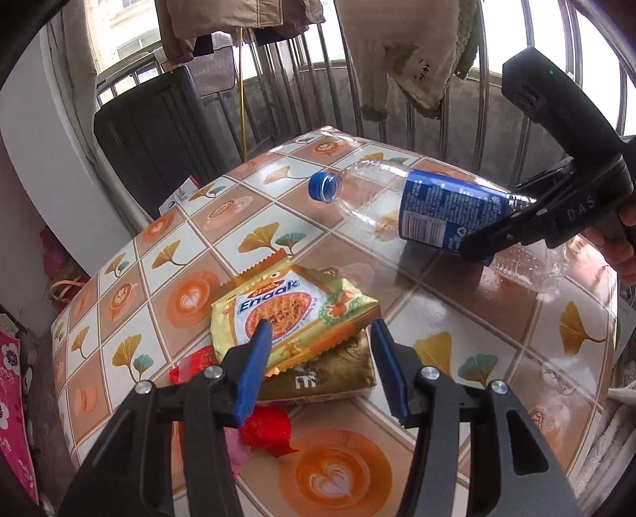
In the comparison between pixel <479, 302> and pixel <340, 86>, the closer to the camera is pixel <479, 302>.
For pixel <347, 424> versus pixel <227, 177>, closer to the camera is pixel <347, 424>.
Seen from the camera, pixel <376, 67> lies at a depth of 55.7 cm.
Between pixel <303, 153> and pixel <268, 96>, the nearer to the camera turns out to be pixel <303, 153>.
